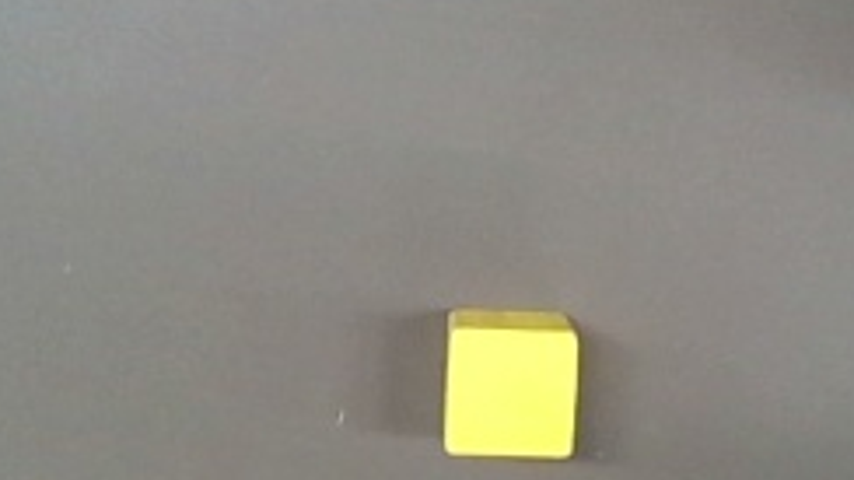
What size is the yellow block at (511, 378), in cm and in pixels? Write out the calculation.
Real size ≈ 5.5 cm
Edge pixels: (511, 313), (511, 457)
Size in pixels = 457 - 313 = 144 px
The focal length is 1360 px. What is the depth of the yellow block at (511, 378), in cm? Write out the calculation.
Depth = focal length * real size / size in pixels = 1360 * 5.5 / 144 = 51.9 cm
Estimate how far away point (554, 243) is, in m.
0.572
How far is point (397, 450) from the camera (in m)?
0.574
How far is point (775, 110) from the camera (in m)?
0.572
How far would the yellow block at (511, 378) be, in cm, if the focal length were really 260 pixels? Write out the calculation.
Depth = focal length * real size / size in pixels = 260 * 5.5 / 144 = 9.9 cm
